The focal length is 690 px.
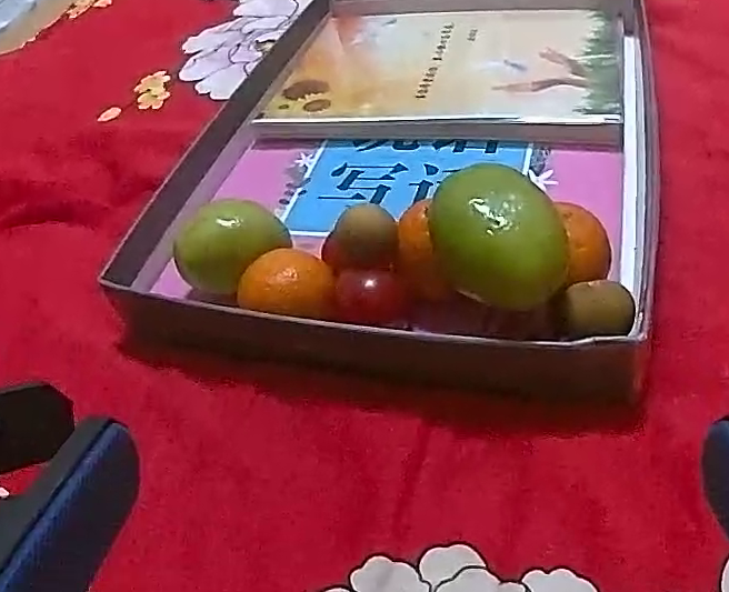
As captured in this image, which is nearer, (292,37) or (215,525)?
(215,525)

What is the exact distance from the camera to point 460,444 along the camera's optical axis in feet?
0.777

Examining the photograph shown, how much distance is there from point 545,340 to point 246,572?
0.434 feet

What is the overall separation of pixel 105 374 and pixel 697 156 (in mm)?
296

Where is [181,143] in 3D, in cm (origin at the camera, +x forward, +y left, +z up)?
(40.0, 11.3, 9.1)

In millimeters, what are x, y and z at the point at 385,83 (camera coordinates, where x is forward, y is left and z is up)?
(389, -11, 125)

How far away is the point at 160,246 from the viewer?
326 millimetres

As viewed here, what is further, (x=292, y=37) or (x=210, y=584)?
(x=292, y=37)

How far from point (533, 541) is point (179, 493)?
0.131 meters

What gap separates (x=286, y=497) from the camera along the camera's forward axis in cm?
23.9

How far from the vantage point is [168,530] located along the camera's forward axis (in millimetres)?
238

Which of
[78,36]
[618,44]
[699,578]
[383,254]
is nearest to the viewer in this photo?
[699,578]

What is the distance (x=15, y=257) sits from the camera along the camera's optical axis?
14.47 inches

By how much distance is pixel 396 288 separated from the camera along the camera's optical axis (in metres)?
0.257

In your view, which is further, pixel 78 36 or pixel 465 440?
pixel 78 36

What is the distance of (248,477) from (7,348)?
0.515 ft

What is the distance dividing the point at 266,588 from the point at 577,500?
0.354ft

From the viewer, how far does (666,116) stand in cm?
32.5

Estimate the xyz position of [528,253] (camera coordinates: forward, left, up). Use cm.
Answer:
(21.1, -5.1, 1.3)

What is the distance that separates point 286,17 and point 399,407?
1.198 ft

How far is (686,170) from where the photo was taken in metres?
0.295

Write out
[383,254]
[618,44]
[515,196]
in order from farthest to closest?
[618,44] > [383,254] > [515,196]

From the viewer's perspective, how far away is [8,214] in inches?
16.28
